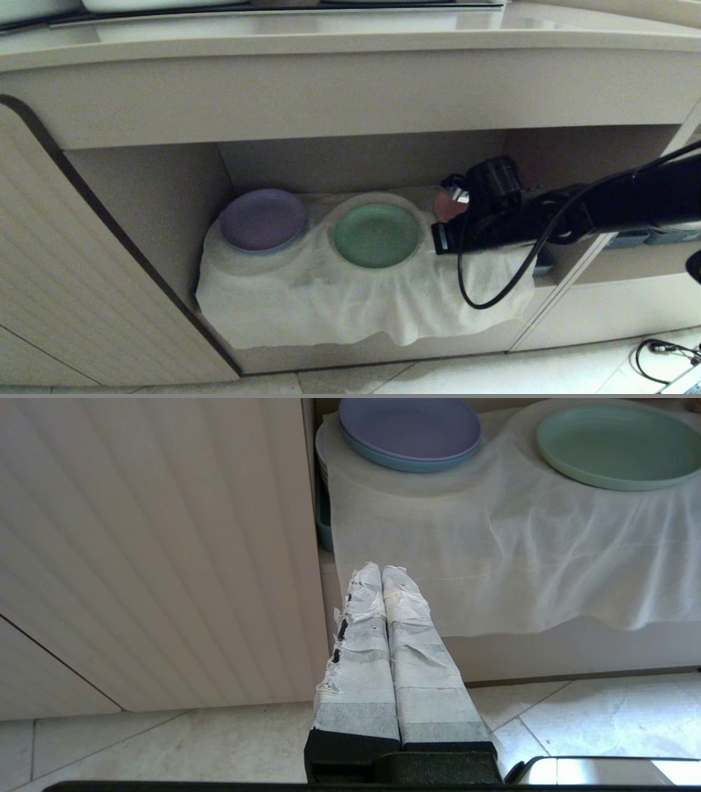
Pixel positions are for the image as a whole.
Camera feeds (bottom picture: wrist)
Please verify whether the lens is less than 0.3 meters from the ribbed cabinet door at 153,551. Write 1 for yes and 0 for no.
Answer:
0
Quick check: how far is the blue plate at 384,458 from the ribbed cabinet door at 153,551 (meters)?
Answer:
0.287 meters
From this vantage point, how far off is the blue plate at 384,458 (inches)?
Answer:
17.4 inches
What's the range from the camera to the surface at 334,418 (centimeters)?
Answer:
50.7 centimeters
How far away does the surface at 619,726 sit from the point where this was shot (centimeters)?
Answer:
71.4 centimeters
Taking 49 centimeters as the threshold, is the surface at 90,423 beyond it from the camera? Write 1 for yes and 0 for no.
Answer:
0
